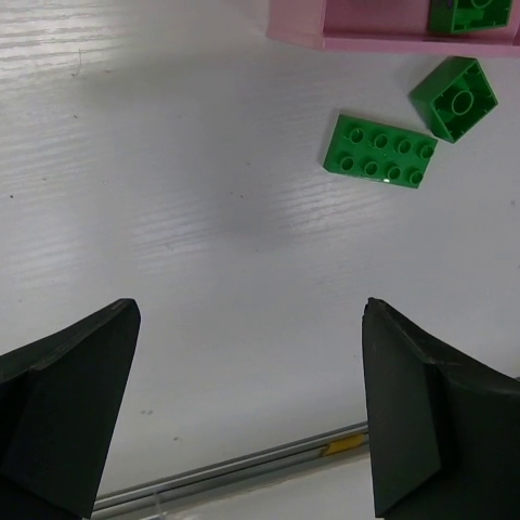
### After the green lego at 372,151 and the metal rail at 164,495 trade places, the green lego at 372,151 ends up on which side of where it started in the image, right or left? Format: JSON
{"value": "left"}

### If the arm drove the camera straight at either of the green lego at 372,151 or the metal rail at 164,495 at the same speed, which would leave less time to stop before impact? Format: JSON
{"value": "the green lego"}

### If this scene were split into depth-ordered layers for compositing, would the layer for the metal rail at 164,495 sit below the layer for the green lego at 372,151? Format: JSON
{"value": "yes"}

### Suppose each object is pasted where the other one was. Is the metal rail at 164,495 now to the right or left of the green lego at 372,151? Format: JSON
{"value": "right"}

